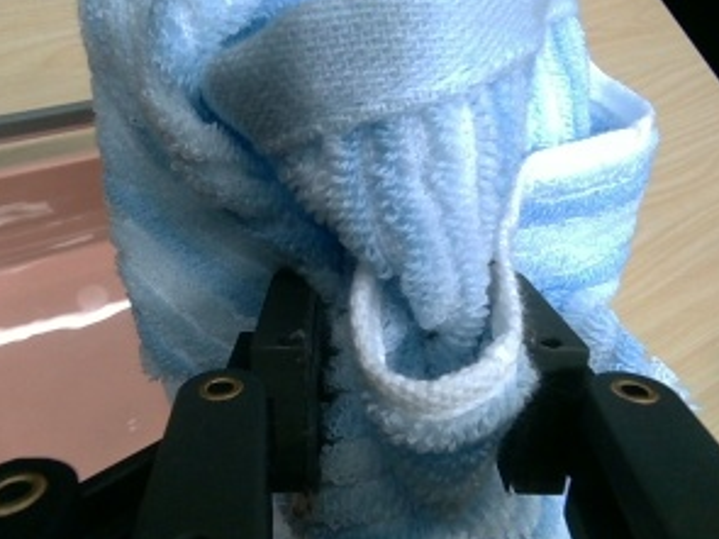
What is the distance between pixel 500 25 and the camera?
2.98 inches

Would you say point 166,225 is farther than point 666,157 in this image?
No

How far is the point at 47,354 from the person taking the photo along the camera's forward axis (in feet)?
0.912

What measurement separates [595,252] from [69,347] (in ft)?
0.891

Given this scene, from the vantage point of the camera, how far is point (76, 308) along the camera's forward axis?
0.953ft

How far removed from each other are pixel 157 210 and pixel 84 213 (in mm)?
231

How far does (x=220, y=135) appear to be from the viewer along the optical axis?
8.6 cm

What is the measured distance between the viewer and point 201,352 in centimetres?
11.5

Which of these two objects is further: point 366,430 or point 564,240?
point 564,240

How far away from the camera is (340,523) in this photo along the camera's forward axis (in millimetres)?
87

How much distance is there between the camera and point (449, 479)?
8.0cm

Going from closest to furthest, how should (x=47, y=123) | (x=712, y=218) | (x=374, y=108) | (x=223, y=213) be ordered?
(x=374, y=108)
(x=223, y=213)
(x=47, y=123)
(x=712, y=218)

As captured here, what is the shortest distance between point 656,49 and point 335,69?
58.9cm

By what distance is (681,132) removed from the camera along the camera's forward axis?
1.652 feet

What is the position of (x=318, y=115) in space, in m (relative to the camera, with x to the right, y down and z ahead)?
(-0.006, -0.022, 0.075)

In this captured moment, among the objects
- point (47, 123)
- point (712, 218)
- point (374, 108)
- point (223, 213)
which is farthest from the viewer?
point (712, 218)

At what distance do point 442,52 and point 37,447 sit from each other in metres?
0.283

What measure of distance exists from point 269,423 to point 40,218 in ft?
0.903

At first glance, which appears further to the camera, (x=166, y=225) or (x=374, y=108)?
(x=166, y=225)

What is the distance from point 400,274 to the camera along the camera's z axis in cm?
8.0

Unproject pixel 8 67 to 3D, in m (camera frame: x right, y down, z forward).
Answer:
(-0.224, -0.129, 0.331)

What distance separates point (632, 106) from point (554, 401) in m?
0.079

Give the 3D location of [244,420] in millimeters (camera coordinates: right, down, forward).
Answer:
(-14, 18, 64)
